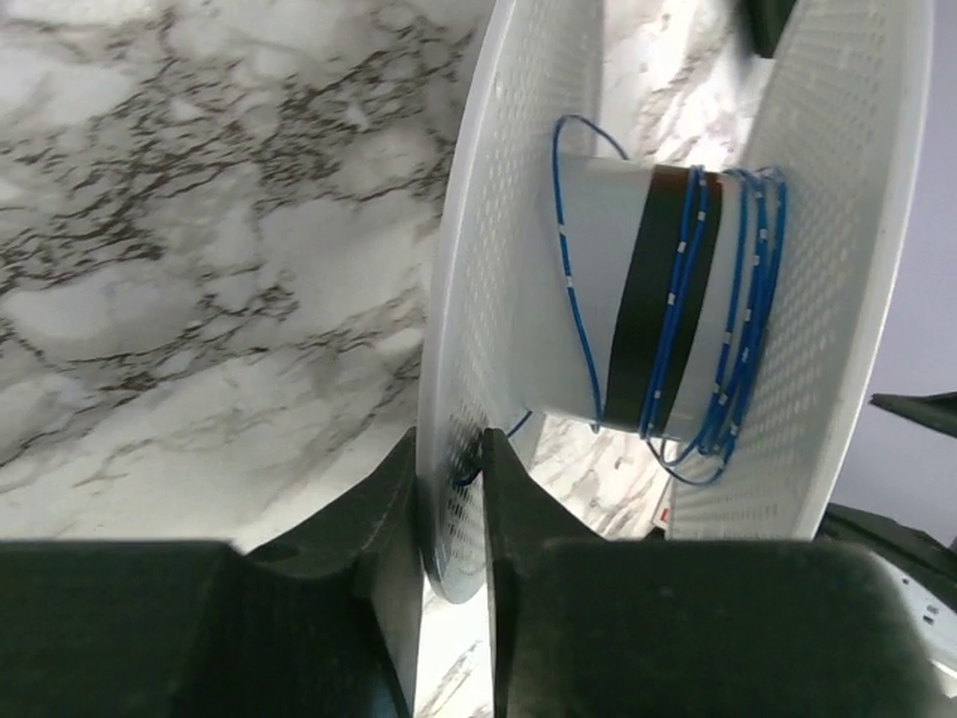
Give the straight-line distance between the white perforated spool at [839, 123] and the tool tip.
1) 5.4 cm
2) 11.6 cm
2
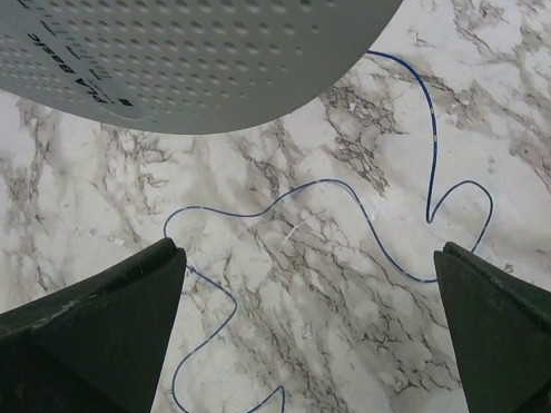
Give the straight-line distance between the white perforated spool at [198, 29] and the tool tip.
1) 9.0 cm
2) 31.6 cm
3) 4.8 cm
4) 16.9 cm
1
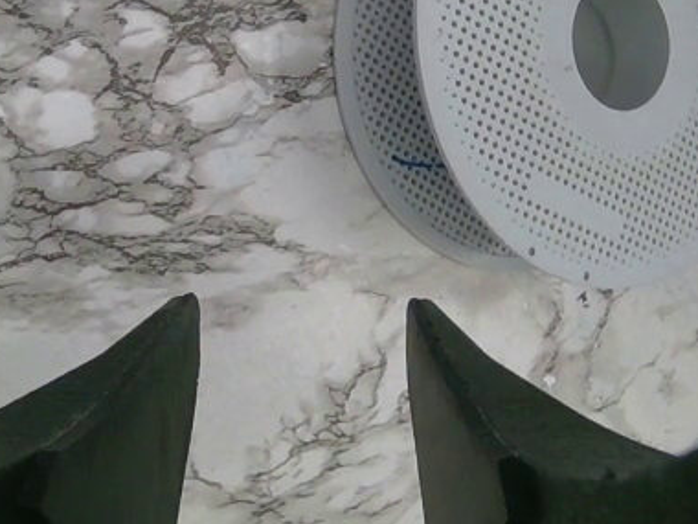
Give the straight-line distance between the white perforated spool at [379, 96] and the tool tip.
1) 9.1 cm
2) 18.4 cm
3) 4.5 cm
2
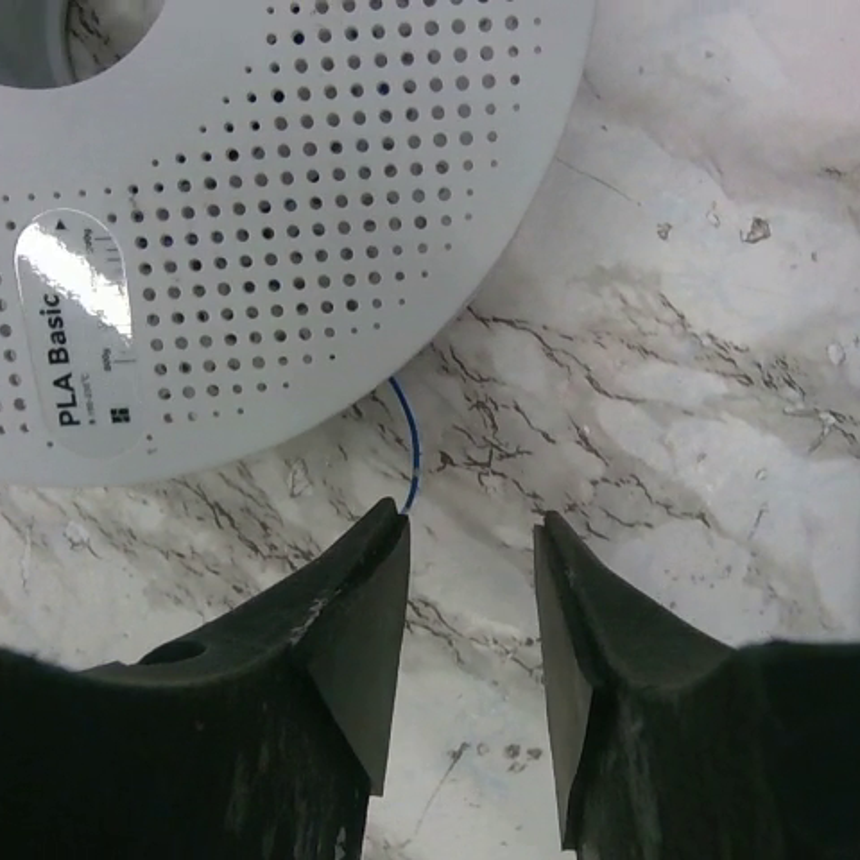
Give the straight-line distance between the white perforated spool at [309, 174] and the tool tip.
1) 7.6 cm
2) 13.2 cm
1
